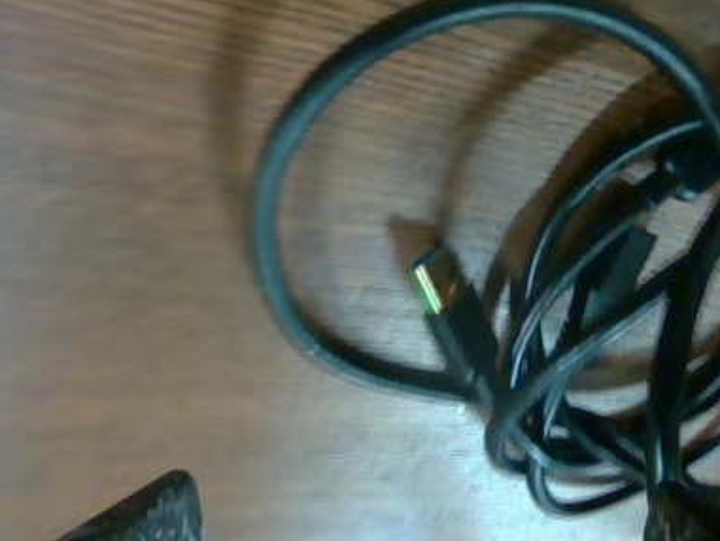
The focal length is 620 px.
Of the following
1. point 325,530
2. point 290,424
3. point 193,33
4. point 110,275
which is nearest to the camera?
point 193,33

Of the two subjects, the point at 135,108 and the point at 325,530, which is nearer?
the point at 135,108

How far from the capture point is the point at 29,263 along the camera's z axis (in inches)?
5.29

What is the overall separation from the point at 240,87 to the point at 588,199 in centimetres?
8.1

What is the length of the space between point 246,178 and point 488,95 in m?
0.054

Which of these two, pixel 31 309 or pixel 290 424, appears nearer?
pixel 31 309

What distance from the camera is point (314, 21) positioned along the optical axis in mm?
117

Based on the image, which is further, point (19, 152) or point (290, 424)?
point (290, 424)

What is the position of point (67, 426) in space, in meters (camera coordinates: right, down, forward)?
(-0.071, 0.038, 0.158)

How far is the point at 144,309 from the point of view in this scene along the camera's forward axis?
14.4 centimetres

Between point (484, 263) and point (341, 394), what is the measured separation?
52 mm

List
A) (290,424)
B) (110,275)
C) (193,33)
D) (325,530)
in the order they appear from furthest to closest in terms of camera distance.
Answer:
(325,530)
(290,424)
(110,275)
(193,33)

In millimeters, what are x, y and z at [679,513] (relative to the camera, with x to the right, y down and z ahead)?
(46, 35, 83)

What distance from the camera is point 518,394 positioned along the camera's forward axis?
0.490 feet

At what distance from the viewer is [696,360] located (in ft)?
0.593

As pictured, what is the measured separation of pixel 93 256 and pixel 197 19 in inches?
2.11

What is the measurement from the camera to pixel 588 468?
0.185 meters

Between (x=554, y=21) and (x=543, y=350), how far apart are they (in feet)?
0.256

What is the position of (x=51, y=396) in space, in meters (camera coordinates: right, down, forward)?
(-0.072, 0.030, 0.152)

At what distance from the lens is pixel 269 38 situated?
118 mm

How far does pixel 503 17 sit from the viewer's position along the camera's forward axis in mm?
117

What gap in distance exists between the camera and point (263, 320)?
0.492ft
